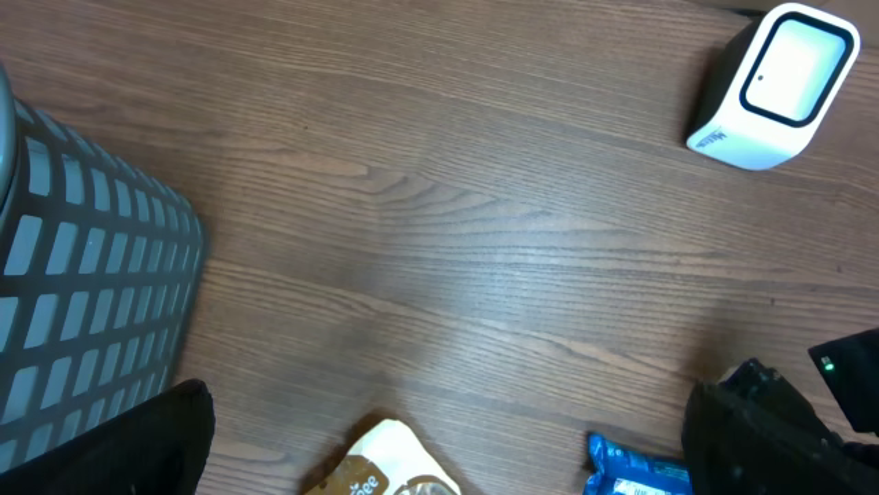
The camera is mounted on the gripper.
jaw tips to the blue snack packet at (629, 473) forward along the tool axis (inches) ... 8
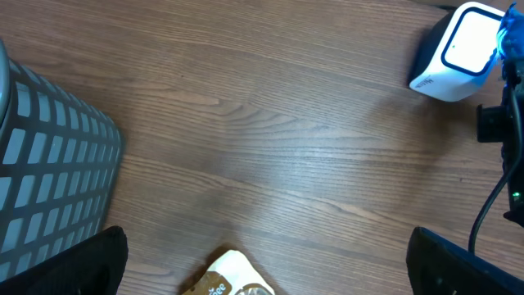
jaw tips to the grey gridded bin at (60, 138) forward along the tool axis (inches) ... 6
